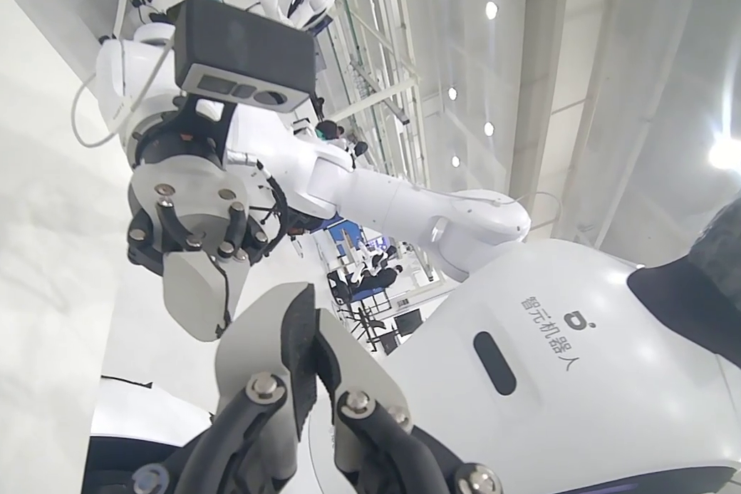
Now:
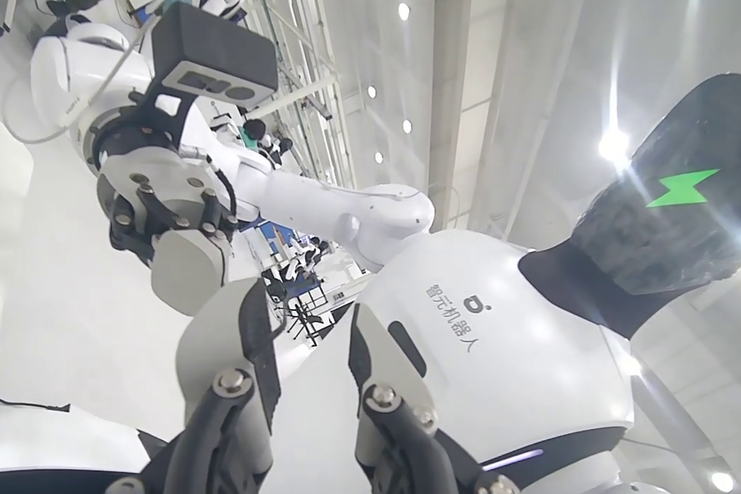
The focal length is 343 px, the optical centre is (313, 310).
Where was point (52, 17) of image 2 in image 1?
hidden
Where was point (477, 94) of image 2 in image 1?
[570, 95]
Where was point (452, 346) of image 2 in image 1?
[549, 363]
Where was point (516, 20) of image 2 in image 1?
[616, 18]
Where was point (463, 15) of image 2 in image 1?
[557, 12]
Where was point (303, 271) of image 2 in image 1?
[369, 275]
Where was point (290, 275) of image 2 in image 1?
[355, 278]
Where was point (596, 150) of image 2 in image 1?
[706, 158]
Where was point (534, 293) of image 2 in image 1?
[644, 313]
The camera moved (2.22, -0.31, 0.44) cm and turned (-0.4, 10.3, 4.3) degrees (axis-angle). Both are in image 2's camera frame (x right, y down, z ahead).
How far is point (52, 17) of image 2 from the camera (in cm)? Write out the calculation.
In image 1: hidden, so can't triangulate
Estimated depth ≈ 232.3 cm
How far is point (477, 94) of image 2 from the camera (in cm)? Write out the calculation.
In image 1: (570, 95)
Lens distortion: too large to triangulate
Estimated depth ≈ 450.6 cm
